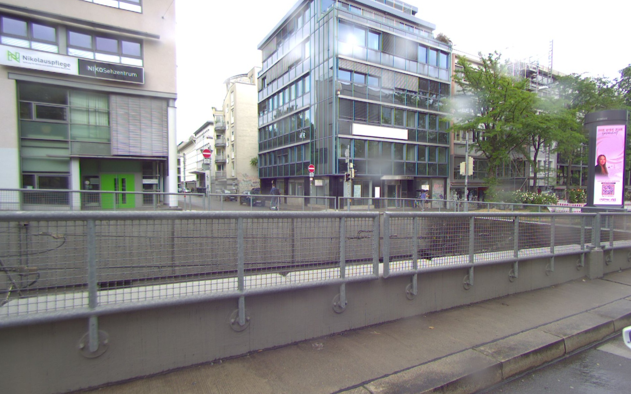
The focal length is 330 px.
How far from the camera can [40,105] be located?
17.8m

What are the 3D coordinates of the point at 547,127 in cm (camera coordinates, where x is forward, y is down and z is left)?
(3207, -641, -2236)

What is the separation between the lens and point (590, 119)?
48.0 ft

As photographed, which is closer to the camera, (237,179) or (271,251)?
(271,251)

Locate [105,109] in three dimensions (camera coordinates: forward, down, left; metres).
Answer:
(19.44, -4.92, 12.24)

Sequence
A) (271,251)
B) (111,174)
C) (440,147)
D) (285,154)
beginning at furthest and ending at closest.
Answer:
(285,154) > (440,147) > (111,174) > (271,251)

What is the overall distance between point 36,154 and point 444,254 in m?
20.7

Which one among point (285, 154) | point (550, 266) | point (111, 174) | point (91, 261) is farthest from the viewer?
point (285, 154)

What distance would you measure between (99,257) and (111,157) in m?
14.1

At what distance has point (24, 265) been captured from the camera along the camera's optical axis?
322 inches

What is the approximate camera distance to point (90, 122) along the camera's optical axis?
19.0m

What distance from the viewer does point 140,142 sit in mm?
20164

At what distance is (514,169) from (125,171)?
40.2 meters

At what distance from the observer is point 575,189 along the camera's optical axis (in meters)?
40.3

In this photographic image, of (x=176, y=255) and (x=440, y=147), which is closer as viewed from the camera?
(x=176, y=255)

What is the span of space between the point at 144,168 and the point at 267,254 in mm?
14365

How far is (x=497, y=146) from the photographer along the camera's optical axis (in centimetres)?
2948

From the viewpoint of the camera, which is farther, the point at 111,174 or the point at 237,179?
the point at 237,179

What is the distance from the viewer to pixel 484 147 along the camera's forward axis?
30703mm

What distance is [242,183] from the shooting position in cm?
5351

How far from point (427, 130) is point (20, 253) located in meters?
32.0

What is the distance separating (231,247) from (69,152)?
13.8 m

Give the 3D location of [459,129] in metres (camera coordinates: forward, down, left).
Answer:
(36.18, -7.05, -15.65)
